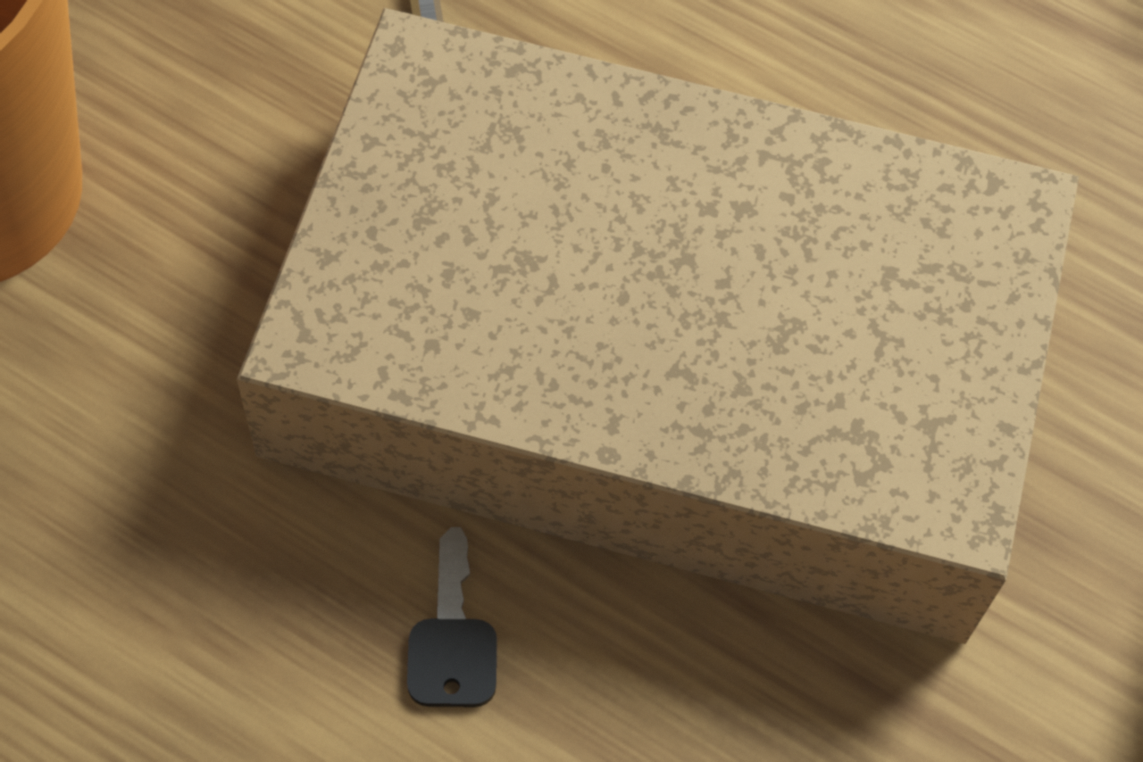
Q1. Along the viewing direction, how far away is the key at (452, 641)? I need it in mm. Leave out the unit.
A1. 469

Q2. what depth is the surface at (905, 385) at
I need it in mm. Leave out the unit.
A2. 459

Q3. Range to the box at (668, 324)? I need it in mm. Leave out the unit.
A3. 464

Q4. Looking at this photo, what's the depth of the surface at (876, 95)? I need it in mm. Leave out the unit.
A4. 549

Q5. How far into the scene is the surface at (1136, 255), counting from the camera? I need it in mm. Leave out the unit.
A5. 529

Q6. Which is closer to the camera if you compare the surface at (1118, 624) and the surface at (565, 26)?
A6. surface at (1118, 624)

